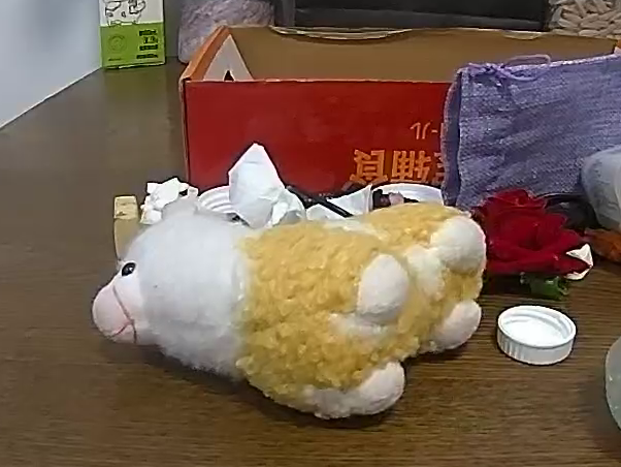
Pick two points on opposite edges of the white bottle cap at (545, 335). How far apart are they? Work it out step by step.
Physical span ≈ 3.0 cm
Endpoints: (497, 332), (574, 338)
Span in pixels = √((574 - 497)² + (338 - 332)²) = 77 px
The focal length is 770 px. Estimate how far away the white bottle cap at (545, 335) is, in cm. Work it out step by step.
Depth = focal length · physical span / span in pixels = 770 · 3.0 / 77 = 30.0 cm
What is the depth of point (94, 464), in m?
0.227
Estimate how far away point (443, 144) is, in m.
0.363
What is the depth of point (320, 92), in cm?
37.9
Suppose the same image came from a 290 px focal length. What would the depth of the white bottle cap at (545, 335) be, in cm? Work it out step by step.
Depth = focal length · physical span / span in pixels = 290 · 3.0 / 77 = 11.3 cm
